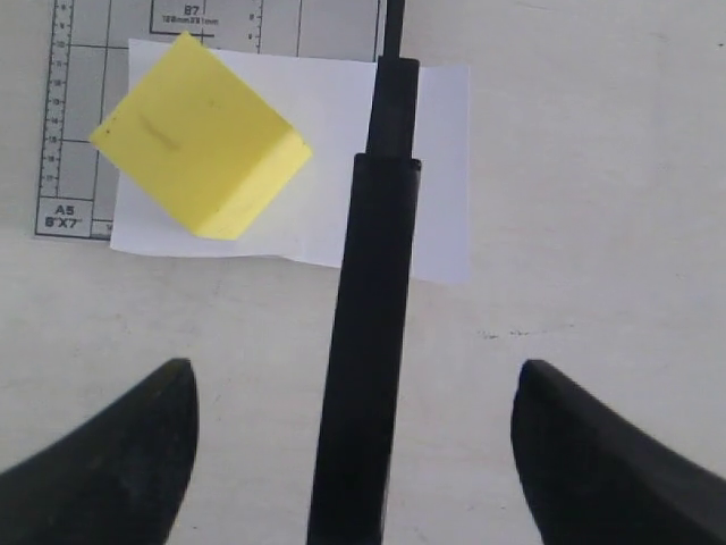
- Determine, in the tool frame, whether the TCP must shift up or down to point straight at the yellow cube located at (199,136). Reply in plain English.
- To aim directly at the yellow cube located at (199,136), the end effector must shift, in its own frame, up.
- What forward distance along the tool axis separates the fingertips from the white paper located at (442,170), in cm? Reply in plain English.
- The gripper's remaining advance to be level with the white paper located at (442,170) is 17.2 cm.
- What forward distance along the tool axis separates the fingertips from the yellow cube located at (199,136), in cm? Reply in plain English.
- The gripper's remaining advance to be level with the yellow cube located at (199,136) is 12.6 cm.
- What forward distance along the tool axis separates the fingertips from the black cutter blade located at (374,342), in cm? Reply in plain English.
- The gripper's remaining advance to be level with the black cutter blade located at (374,342) is 2.4 cm.
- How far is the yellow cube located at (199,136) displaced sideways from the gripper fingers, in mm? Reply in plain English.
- The left/right displacement of the yellow cube located at (199,136) relative to the tool tip is 63 mm left.
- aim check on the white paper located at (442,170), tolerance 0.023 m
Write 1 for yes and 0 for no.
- 0
